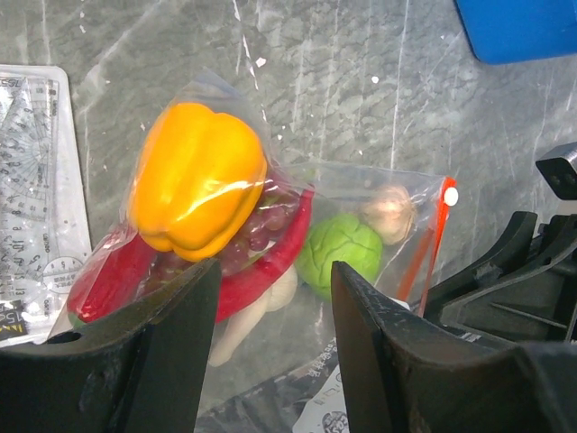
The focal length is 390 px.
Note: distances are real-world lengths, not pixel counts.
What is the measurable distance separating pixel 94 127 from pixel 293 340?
0.230m

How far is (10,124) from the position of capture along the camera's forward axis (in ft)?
0.782

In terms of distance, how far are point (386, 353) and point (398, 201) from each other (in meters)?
0.246

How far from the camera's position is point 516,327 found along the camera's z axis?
26.9 centimetres

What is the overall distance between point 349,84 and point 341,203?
112 millimetres

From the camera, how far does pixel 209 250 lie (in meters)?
0.227

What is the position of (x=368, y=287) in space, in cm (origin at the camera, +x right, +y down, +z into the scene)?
(2.2, 2.0, 10.9)

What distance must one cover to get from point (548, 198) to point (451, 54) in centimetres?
23.3

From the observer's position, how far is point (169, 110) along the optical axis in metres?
0.216

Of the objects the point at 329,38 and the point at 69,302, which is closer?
the point at 69,302

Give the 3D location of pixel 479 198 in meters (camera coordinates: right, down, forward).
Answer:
(0.212, -0.020, 0.429)

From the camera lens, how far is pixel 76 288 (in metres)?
0.220

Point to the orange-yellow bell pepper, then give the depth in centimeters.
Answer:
(196,176), 20.2 centimeters

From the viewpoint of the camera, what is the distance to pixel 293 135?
1.069 feet

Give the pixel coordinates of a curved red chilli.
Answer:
(274, 265)

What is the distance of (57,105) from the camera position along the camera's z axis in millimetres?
249

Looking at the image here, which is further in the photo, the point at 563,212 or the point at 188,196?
the point at 563,212

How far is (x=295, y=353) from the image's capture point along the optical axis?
34.2cm

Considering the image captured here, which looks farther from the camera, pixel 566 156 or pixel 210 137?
pixel 566 156
